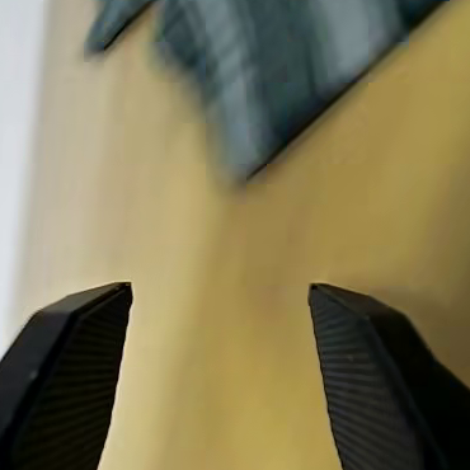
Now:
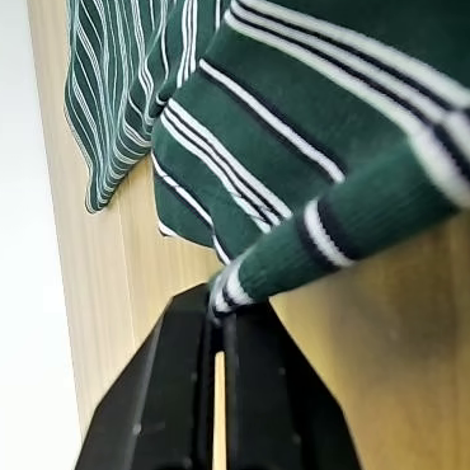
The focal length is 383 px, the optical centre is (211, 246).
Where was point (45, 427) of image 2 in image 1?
[14, 266]
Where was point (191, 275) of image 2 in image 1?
[190, 129]
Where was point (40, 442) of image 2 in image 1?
[7, 277]
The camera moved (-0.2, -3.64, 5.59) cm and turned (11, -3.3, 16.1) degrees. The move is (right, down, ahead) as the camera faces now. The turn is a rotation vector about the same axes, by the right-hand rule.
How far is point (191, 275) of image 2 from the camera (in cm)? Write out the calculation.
Same point in image 1: (190, 129)
Lens distortion: small
With the camera's turn undone = (190, 129) rotated by (-11, 3.3, -16.1) degrees = (192, 212)
Shift in y = 212 - 275 = -63 px
Pixels from centre = 212 - 246 = -34 px
Depth = (focal length · move down - pixels from centre · move ahead) / shift = (383 · (-3.64) - (-34) · 5.59) / (-63) = (-1394.12 - (-190.06)) / (-63) = -1204.06 / (-63) = 19.1 cm
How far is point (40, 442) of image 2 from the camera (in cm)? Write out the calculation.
Same point in image 1: (7, 277)
Lens distortion: small
With the camera's turn undone = (7, 277) rotated by (-11, 3.3, -16.1) degrees = (52, 405)
Shift in y = 405 - 442 = -37 px
Pixels from centre = 405 - 246 = 159 px
Depth = (focal length · move down - pixels from centre · move ahead) / shift = (383 · (-3.64) - 159 · 5.59) / (-37) = (-1394.12 - 888.81) / (-37) = -2282.93 / (-37) = 61.7 cm
